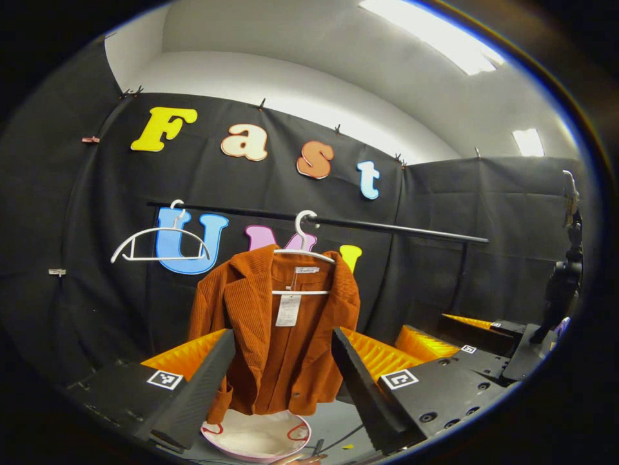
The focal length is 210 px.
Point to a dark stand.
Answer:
[564, 284]

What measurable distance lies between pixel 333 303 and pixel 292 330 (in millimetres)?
119

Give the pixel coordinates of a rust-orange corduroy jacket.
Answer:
[271, 323]

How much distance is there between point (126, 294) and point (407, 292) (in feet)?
4.71

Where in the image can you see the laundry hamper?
[251,440]

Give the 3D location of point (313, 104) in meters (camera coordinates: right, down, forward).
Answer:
(0.074, -1.323, 1.550)

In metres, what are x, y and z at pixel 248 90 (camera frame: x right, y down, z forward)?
(-0.476, -1.416, 1.335)

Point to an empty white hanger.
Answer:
(159, 242)

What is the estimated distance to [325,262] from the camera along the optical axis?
1.476 ft

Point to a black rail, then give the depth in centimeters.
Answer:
[387, 229], 37.8 centimeters

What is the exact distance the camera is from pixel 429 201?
3.375ft

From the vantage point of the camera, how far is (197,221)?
2.596 feet

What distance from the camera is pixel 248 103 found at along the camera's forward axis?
0.96 metres

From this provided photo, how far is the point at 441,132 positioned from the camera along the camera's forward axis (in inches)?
82.93

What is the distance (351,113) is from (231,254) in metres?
1.83

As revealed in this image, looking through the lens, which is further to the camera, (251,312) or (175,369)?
(251,312)

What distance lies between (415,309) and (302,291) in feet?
2.75

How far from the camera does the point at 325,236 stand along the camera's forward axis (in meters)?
1.01

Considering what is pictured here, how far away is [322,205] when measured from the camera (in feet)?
3.38

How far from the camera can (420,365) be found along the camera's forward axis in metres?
0.07

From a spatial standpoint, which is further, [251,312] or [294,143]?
[294,143]

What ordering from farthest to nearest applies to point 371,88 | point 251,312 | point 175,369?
point 371,88
point 251,312
point 175,369
